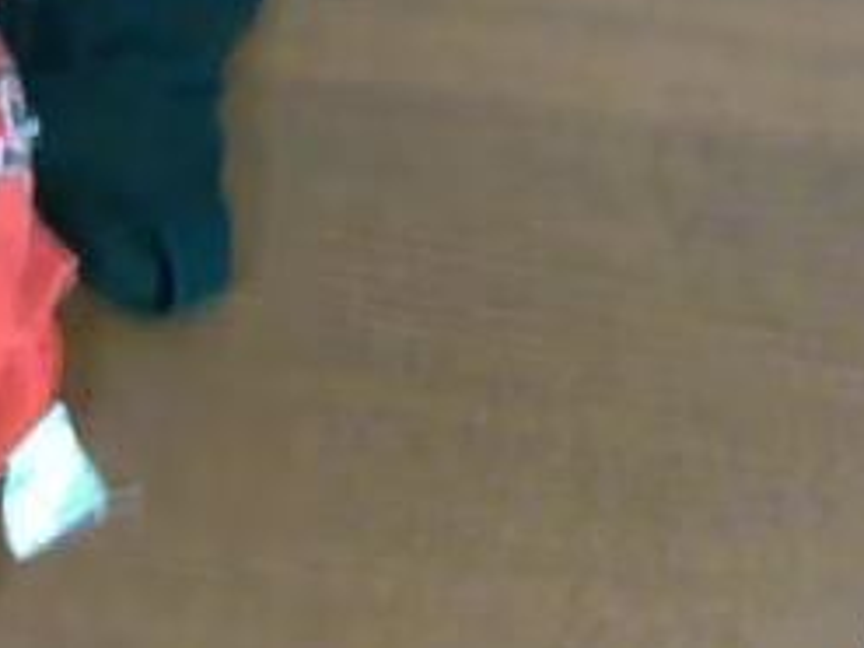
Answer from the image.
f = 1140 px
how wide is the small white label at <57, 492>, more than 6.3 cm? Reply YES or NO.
NO

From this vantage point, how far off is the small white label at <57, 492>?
approx. 36.6 cm

